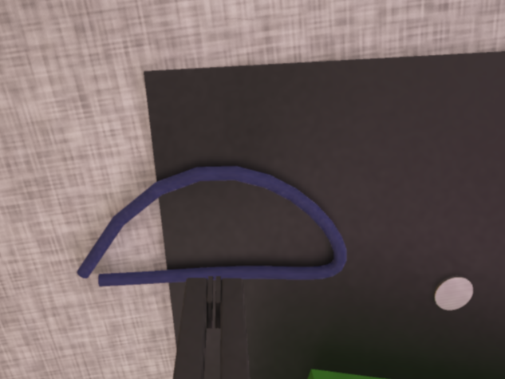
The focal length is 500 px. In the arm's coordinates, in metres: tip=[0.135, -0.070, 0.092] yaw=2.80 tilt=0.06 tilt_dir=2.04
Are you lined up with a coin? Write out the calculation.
Coin: pixel (453, 293)
Spot straight below the gripper: (210, 215)
Offset right in the picture ≈ 0.122 m
Offset up in the picture ≈ -0.042 m
Picture right, in the arm's axes = (cos(yaw), sin(yaw)) = (cos(2.80), sin(2.80)) = (-0.942, 0.335)
Picture up, in the arm's axes = (-sin(yaw), cos(yaw)) = (-0.335, -0.942)
Move = offset right * picture right + offset up * picture up = 0.122 * (-0.942, 0.335) + (-0.042) * (-0.335, -0.942) = (-0.101, 0.080) m
New position = tip + move = (0.135, -0.070) + (-0.101, 0.080) = (0.034, 0.010) m
Length of the move = sqrt((-0.101)^2 + 0.080^2) = 0.129 m
Lined up (within 0.02 m)? 0.129 >= 0.02, so no
